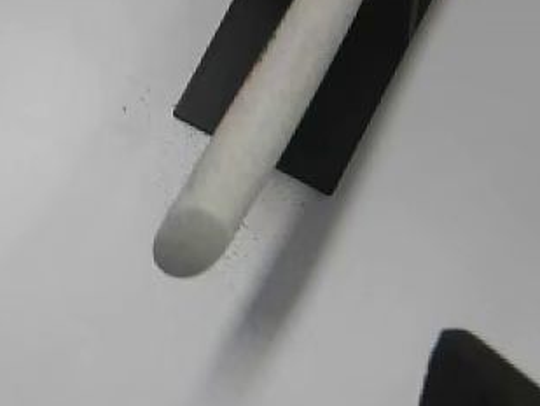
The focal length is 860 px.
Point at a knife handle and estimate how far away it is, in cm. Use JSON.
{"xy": [287, 81], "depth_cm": 23.0}
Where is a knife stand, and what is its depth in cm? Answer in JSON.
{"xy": [381, 32], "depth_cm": 37.8}
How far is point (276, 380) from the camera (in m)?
0.367
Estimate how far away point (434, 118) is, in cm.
38.0
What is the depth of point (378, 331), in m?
0.370
